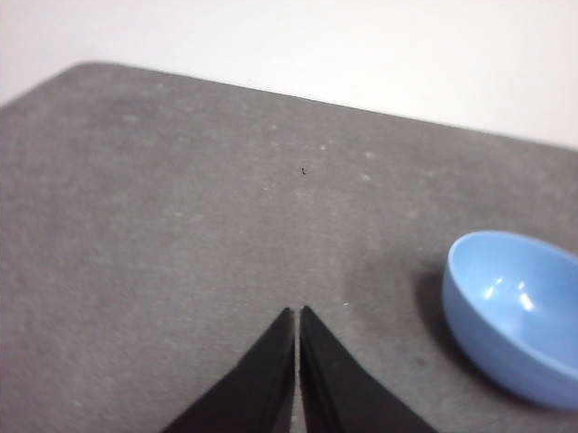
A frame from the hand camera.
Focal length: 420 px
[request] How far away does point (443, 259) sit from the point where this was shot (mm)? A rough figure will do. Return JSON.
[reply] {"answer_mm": 380}
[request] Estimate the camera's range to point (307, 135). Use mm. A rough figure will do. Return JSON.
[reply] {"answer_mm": 566}
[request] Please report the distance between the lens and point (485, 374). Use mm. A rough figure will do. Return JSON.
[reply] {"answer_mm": 275}
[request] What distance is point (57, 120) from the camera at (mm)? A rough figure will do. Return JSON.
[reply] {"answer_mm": 458}
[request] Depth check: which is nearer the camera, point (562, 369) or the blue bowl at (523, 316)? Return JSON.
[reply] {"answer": "point (562, 369)"}
